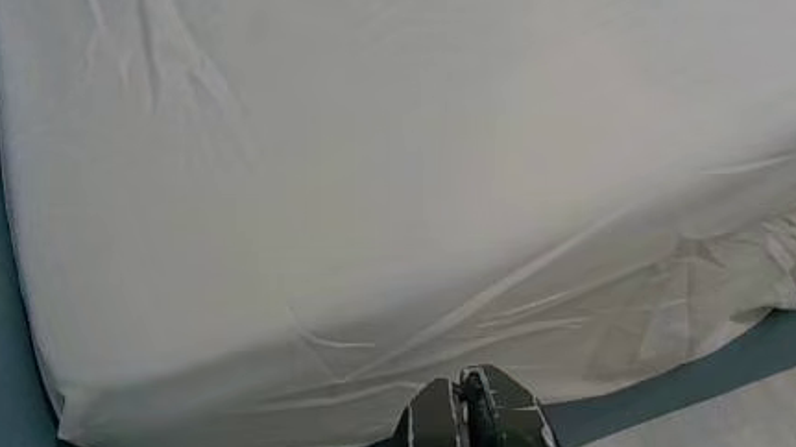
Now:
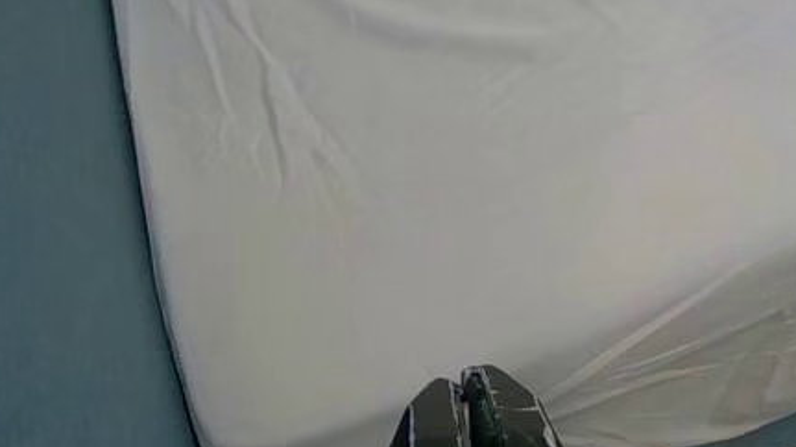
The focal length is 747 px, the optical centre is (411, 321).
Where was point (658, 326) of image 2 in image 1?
[531, 271]
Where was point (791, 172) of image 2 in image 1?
[672, 123]
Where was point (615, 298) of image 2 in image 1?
[490, 240]
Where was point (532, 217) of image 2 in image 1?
[412, 153]
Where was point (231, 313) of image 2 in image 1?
[85, 239]
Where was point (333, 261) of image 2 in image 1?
[200, 189]
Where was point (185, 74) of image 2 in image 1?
out of view
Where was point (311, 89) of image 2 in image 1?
[190, 6]
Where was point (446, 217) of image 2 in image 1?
[322, 148]
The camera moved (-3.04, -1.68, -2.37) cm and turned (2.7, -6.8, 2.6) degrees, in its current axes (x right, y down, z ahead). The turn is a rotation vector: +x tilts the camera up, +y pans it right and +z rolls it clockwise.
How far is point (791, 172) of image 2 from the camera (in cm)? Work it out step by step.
Same point in image 1: (672, 123)
Lens distortion: small
Corrected for the turn = (672, 123) rotated by (-2.7, 6.8, -2.6) degrees = (763, 137)
Shift in y = 137 − 172 = -35 px
Pixels from centre = 137 − 321 = -184 px
Depth = (focal length × move down − pixels from centre × move ahead) ÷ shift = (747 × (-1.68) − (-184) × (-2.37)) ÷ (-35) = (-1254.96 − 436.08) ÷ (-35) = -1691.04 ÷ (-35) = 48.3 cm
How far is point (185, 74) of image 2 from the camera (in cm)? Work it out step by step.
Same point in image 1: out of view, so can't triangulate
Estimated depth ≈ 74.2 cm
